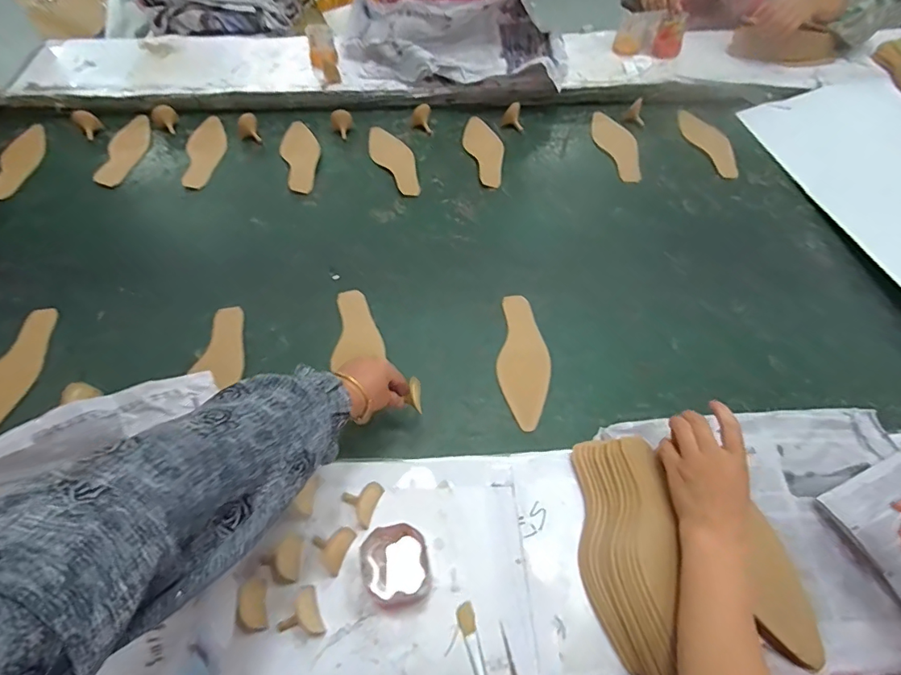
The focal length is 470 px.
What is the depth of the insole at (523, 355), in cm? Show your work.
Opposite edges: (523, 296), (523, 431)
Real size ~ 20.8 cm
Apparent size = 431 - 296 = 135 px
Distance = focal length * real size / apparent size = 470 * 20.8 / 135 = 72.4 cm
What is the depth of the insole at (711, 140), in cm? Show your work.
Opposite edges: (679, 110), (738, 174)
Real size ~ 19.0 cm
Apparent size = sqrt((738 - 679)**2 + (174 - 110)**2) = 87 px
Distance = focal length * real size / apparent size = 470 * 19.0 / 87 = 102.6 cm
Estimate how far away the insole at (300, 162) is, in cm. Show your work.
Opposite edges: (305, 124), (291, 191)
Real size ~ 13.9 cm
Apparent size = sqrt((305 - 291)**2 + (191 - 124)**2) = 68 px
Distance = focal length * real size / apparent size = 470 * 13.9 / 68 = 96.1 cm
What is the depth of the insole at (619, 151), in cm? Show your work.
Opposite edges: (594, 112), (641, 178)
Real size ~ 17.3 cm
Apparent size = sqrt((641 - 594)**2 + (178 - 112)**2) = 81 px
Distance = focal length * real size / apparent size = 470 * 17.3 / 81 = 100.4 cm
